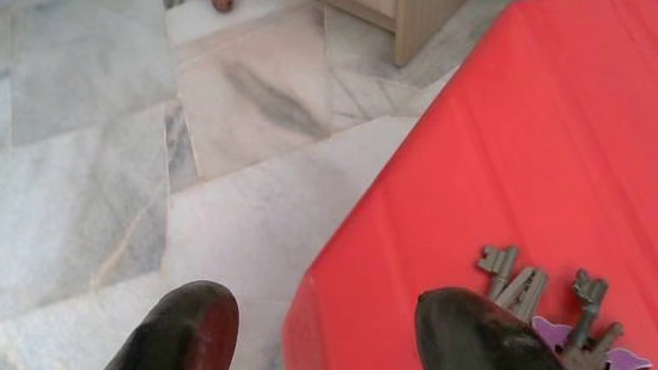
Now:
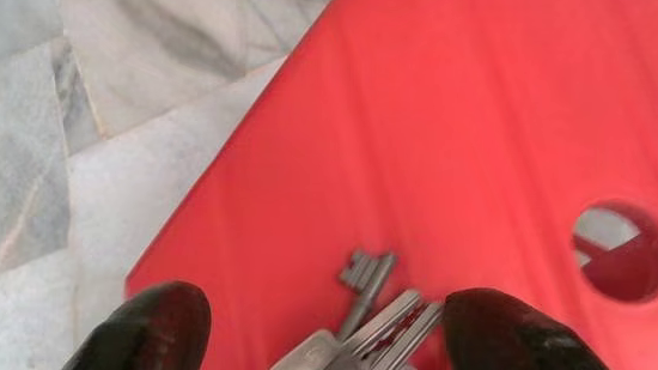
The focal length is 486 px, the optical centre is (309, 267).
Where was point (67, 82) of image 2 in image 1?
[176, 134]
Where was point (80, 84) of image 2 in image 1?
[187, 136]
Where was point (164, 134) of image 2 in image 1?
[254, 181]
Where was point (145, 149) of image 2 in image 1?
[237, 192]
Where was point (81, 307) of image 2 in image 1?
hidden
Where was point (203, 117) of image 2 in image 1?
[290, 169]
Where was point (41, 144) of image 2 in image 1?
[148, 182]
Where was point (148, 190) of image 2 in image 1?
[236, 227]
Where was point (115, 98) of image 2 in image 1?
[215, 149]
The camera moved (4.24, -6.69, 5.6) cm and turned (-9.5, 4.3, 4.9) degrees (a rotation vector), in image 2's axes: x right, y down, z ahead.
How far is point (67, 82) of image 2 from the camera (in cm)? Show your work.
Match in image 1: (176, 134)
Lens distortion: small
With the camera's turn undone = (176, 134) rotated by (9.5, -4.3, -4.9) degrees = (111, 53)
Disparity in x = 111 - 67 = 44 px
Pixels from centre = 111 - 309 = -198 px
Depth = (focal length × move right - pixels from centre × move ahead) / disparity = (486 × 4.24 - (-198) × 5.6) / 44 = (2060.64 - (-1108.8)) / 44 = 3169.44 / 44 = 72.0 cm
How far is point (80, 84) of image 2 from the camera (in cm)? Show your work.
Match in image 1: (187, 136)
Lens distortion: small
With the camera's turn undone = (187, 136) rotated by (9.5, -4.3, -4.9) degrees = (123, 54)
Disparity in x = 123 - 80 = 43 px
Pixels from centre = 123 - 309 = -186 px
Depth = (focal length × move right - pixels from centre × move ahead) / disparity = (486 × 4.24 - (-186) × 5.6) / 43 = (2060.64 - (-1041.6)) / 43 = 3102.24 / 43 = 72.1 cm
